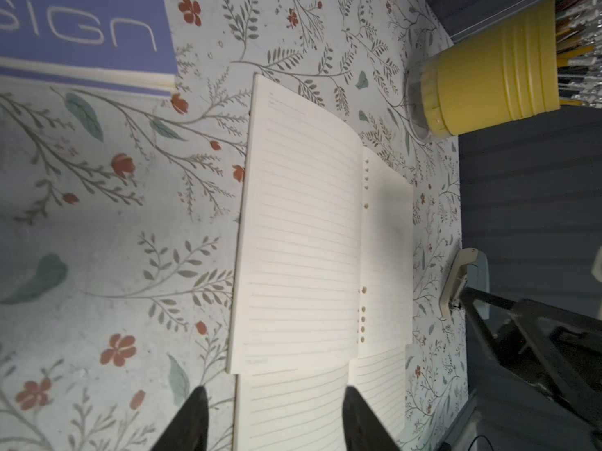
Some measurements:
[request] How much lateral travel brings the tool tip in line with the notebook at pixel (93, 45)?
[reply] Centering the tool tip on the notebook at pixel (93, 45) calls for a sideways translation of 3.3 in left.
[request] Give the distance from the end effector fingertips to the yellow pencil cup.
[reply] From the end effector fingertips to the yellow pencil cup it is 16.5 in.
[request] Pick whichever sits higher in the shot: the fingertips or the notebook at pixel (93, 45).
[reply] The notebook at pixel (93, 45) is higher in the shot.
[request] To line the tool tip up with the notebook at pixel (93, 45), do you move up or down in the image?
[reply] To be aimed dead at the notebook at pixel (93, 45), I should move in my camera view up.
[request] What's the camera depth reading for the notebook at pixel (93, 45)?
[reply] The distance from the camera to the notebook at pixel (93, 45) is 5.1 in.
